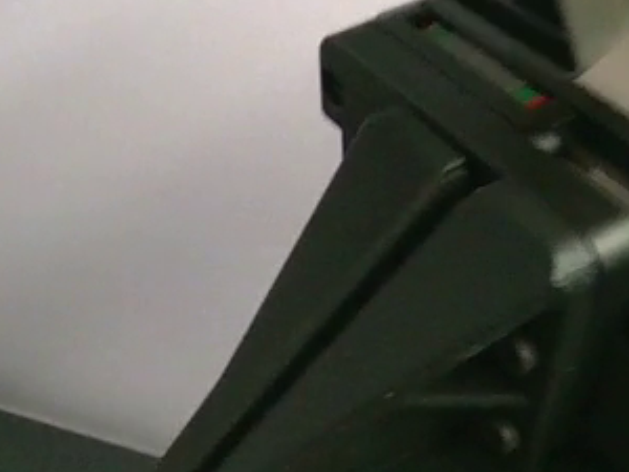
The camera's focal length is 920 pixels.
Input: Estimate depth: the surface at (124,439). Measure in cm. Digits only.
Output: 77.3
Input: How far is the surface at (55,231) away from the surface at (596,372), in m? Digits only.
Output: 0.606
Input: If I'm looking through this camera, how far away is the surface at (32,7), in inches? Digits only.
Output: 24.8
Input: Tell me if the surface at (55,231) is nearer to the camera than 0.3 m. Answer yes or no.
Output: No.
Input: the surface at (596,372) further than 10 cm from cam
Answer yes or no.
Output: Yes.
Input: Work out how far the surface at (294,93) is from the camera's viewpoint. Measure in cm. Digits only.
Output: 63.7
